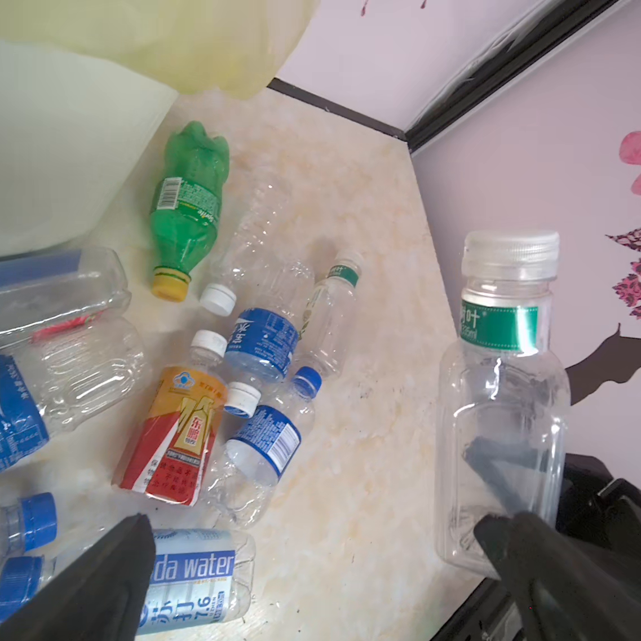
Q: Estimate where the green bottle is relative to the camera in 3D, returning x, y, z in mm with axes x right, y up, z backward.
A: (-123, 98, -331)
